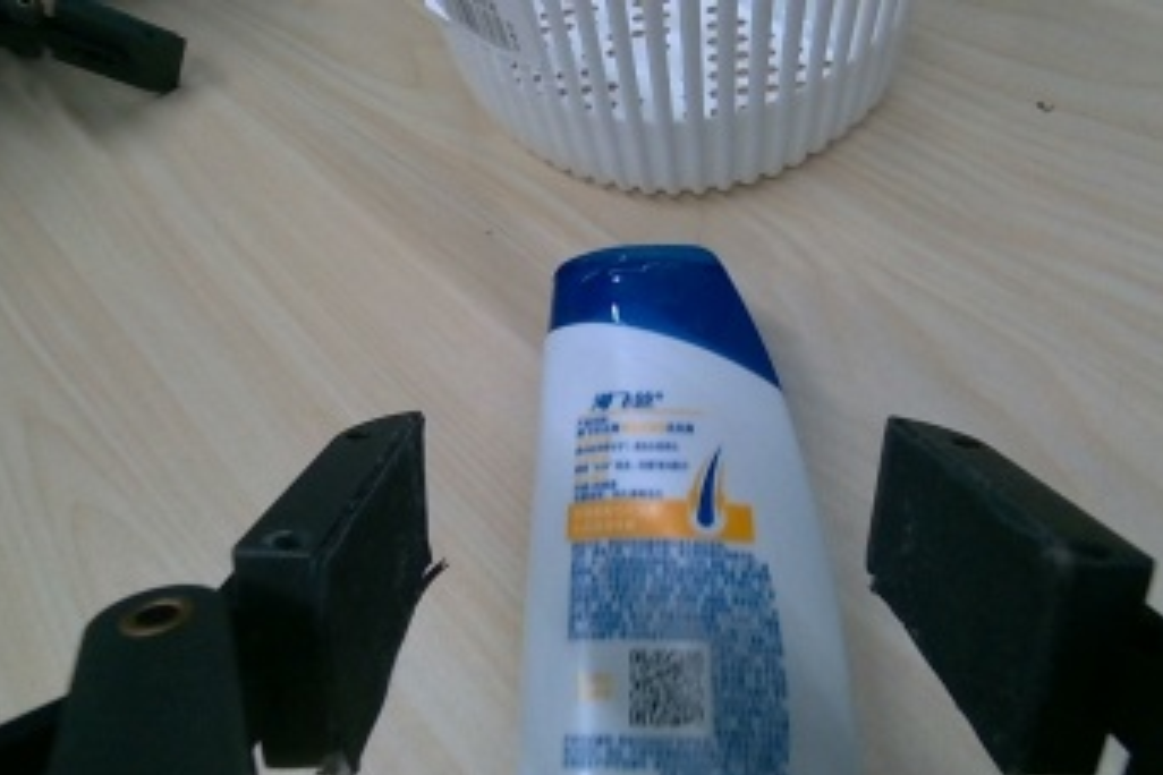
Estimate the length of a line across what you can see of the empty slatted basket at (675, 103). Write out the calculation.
True size: about 12.0 cm
Edge pixels: (474, 96), (882, 96)
Size in pixels = 882 - 474 = 408 px
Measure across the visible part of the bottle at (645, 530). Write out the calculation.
True size: about 5.7 cm
Edge pixels: (532, 530), (821, 530)
Size in pixels = 821 - 532 = 289 px
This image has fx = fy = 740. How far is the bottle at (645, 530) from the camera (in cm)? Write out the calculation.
Depth = focal length * true size / size in pixels = 740 * 5.7 / 289 = 14.6 cm
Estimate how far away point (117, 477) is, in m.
0.21
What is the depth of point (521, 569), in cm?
17.5
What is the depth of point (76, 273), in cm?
25.0
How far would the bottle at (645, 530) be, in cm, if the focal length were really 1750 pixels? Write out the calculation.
Depth = focal length * true size / size in pixels = 1750 * 5.7 / 289 = 34.5 cm
